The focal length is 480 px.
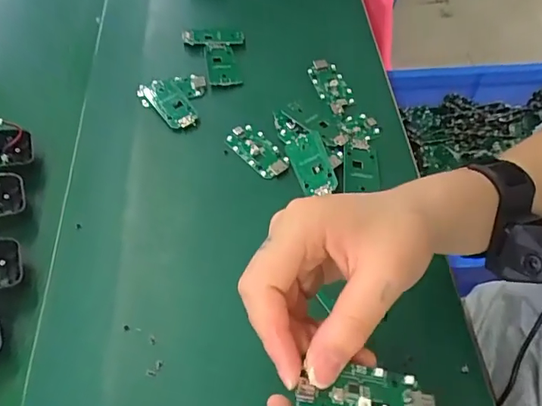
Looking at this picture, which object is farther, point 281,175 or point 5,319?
point 281,175

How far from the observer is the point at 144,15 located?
1.817 ft

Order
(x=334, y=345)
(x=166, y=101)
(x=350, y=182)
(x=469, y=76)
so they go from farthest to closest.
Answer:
(x=469, y=76)
(x=166, y=101)
(x=350, y=182)
(x=334, y=345)

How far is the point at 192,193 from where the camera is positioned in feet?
1.314

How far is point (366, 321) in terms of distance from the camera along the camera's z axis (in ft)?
0.680

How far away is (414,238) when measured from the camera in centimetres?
23.1

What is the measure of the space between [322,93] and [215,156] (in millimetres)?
127

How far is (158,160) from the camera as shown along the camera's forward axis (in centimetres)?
41.5

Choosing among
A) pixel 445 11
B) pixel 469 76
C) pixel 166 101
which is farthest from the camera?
pixel 445 11

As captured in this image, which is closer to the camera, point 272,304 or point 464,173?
point 272,304

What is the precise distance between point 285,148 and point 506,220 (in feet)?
0.623

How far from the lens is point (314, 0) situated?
636mm

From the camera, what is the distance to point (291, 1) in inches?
25.10

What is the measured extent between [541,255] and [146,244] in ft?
0.888

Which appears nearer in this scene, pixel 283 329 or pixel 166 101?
pixel 283 329

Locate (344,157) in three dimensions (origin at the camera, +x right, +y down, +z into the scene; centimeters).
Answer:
(6.3, -3.9, 41.1)

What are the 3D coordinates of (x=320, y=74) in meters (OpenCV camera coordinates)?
(0.049, -0.127, 0.475)

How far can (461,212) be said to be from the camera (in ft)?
0.920

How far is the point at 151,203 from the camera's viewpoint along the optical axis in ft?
1.294

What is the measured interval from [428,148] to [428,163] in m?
0.038

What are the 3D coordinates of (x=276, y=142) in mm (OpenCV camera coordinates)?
(5, -53, 425)

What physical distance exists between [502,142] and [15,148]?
757 mm

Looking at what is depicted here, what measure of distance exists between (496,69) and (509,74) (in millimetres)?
34
